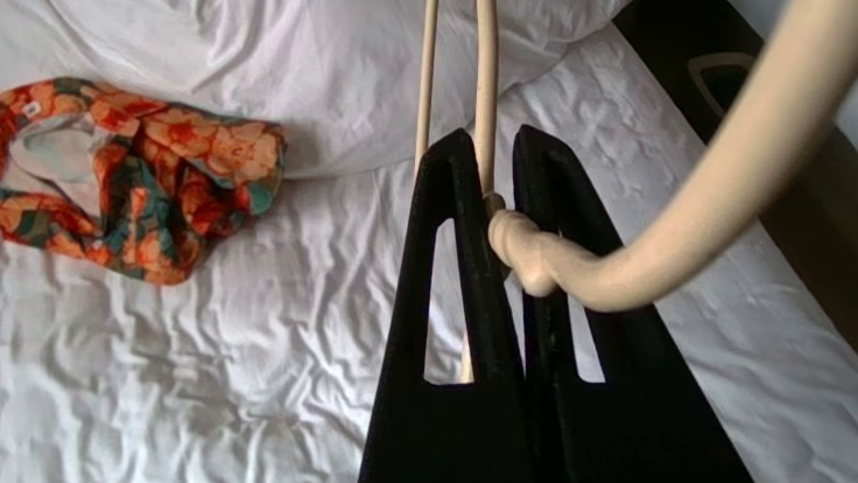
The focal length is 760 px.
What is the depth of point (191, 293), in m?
0.947
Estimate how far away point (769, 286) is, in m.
0.931
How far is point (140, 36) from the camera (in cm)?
97.2
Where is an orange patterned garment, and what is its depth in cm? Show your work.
Location: (182, 165)
Edges: (100, 264), (139, 97)
Apparent size = √((139 - 100)² + (264 - 97)²) = 171 px
True size ≈ 22.1 cm
Distance = focal length × true size / apparent size = 760 × 22.1 / 171 = 98.2 cm
